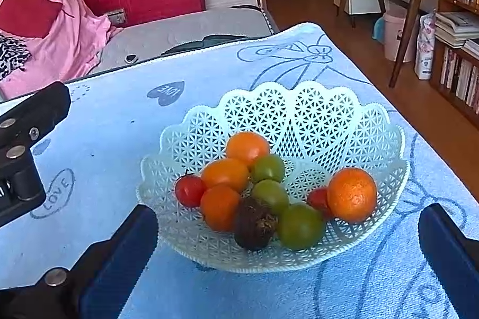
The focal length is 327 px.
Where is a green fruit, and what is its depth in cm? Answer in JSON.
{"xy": [301, 225], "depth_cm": 21.8}
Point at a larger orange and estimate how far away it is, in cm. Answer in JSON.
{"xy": [353, 187], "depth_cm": 21.4}
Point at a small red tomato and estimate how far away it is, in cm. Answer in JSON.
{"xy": [189, 190], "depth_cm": 25.6}
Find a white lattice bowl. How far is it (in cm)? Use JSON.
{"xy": [289, 110], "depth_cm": 34.1}
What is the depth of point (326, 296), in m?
0.20
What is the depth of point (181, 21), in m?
2.08
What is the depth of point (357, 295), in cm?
19.8
